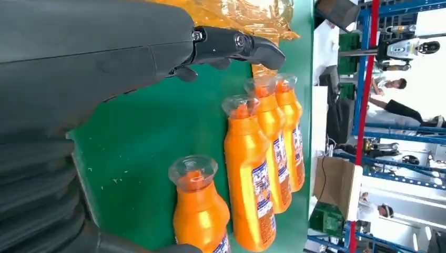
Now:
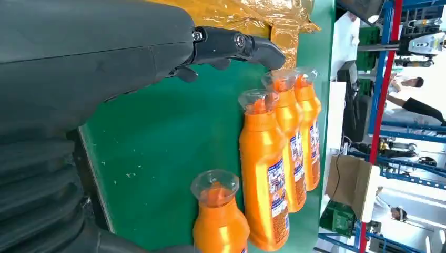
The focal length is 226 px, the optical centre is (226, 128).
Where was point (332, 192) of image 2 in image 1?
[319, 193]
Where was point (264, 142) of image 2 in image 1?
[248, 145]
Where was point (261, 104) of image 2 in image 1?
[243, 109]
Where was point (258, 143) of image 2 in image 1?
[242, 146]
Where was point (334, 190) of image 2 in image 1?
[321, 191]
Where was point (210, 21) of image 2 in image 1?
hidden
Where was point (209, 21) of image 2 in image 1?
hidden
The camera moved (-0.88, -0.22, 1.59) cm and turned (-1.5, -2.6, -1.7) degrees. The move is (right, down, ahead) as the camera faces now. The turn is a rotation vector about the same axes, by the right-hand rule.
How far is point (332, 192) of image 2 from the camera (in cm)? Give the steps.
Match in image 1: (319, 193)
Lens distortion: small
Without the rotation = (319, 193) rotated by (1.5, 2.6, 1.7) degrees = (329, 191)
Disparity in x = 329 - 332 = -3 px, too small to triangulate
Estimated depth ~ 105.0 cm
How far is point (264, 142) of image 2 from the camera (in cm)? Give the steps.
Match in image 1: (248, 145)
Lens distortion: small
Without the rotation = (248, 145) rotated by (1.5, 2.6, 1.7) degrees = (258, 140)
Disparity in x = 258 - 264 = -6 px, too small to triangulate
Estimated depth ~ 36.5 cm
